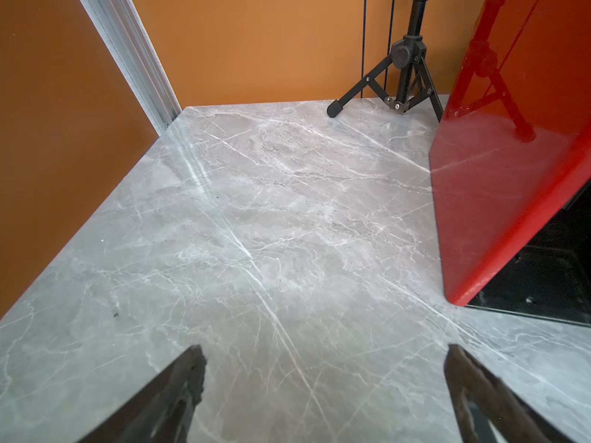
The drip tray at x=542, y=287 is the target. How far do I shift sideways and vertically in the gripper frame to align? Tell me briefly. Shift 154 mm to the right and 34 mm down.
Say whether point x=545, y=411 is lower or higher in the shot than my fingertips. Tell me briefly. In the shot, point x=545, y=411 appears lower than the fingertips.
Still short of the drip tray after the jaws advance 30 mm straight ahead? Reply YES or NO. YES
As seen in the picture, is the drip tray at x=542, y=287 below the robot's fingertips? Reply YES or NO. NO.
